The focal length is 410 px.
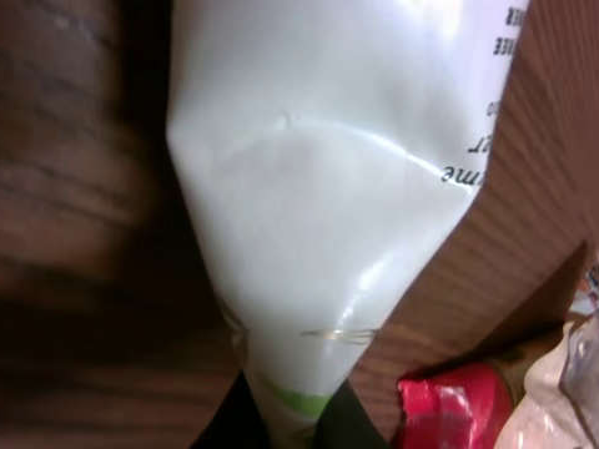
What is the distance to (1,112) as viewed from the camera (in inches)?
2.38

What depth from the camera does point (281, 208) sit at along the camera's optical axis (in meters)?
0.067

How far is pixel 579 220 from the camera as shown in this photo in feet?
0.913

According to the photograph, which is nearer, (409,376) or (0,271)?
(0,271)

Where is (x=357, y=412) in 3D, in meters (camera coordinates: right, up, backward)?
(0.009, -0.030, -0.065)

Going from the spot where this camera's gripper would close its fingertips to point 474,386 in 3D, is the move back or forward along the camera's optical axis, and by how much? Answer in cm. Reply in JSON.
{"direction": "forward", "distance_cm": 10.5}

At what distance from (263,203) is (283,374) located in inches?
1.10

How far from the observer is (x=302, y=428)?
0.066 m

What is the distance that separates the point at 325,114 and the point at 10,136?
0.165 ft

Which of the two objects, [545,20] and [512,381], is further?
[512,381]

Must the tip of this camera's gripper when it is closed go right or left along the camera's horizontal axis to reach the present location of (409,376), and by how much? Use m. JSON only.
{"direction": "right", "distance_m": 0.055}

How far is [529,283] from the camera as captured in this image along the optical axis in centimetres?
25.4

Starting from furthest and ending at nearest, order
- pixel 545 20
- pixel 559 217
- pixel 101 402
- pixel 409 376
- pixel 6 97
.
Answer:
pixel 559 217, pixel 409 376, pixel 545 20, pixel 101 402, pixel 6 97

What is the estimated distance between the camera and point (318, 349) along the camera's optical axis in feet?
0.218

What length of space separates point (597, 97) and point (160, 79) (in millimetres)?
239

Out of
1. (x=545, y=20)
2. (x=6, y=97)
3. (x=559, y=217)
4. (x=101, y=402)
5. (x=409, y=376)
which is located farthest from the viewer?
(x=559, y=217)

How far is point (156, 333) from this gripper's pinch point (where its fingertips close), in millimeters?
32

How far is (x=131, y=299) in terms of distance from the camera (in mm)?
86

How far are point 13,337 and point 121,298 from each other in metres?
0.020

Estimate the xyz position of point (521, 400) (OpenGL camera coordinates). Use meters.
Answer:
(0.113, -0.090, -0.208)

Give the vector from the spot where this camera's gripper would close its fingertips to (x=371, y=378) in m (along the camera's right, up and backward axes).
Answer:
(0.033, -0.030, -0.076)

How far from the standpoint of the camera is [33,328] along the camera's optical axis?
7.5 cm

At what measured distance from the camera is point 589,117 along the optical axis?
0.729ft

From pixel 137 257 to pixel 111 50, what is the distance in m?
0.040

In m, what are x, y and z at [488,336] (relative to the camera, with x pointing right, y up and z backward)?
(0.111, -0.066, -0.240)
